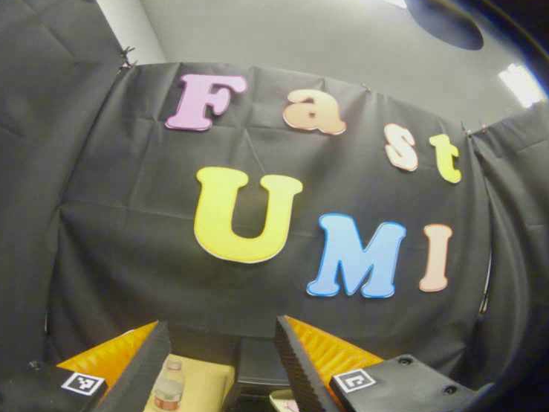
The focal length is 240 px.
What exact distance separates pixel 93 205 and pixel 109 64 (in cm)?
82.7

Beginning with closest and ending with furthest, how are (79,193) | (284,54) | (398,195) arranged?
(79,193)
(398,195)
(284,54)

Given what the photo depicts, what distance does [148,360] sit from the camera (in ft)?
0.28

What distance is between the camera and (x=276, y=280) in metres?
0.74

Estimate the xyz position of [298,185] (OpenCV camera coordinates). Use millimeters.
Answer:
(86, -82, 837)

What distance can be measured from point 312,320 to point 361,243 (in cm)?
34.8

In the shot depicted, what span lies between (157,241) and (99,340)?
521 mm

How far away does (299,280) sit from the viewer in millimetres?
750

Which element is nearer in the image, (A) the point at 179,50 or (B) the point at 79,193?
(B) the point at 79,193

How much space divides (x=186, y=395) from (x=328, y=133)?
3.735ft

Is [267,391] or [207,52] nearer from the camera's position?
[267,391]

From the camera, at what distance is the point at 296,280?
74.9 cm

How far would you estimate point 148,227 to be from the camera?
0.71 m

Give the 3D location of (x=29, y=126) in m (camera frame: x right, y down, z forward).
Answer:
(-0.704, -0.300, 0.382)

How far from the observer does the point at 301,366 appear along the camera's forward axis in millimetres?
87

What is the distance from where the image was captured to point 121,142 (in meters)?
0.78

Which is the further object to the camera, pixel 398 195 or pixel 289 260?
pixel 398 195

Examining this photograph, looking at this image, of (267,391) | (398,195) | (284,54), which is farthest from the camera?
(284,54)

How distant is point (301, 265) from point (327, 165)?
423mm

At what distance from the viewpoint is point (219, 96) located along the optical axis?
92.4 centimetres

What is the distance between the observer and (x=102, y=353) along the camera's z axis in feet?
0.24

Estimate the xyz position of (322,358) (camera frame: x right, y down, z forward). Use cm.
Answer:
(2.9, 8.2, 9.2)

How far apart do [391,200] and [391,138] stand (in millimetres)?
337
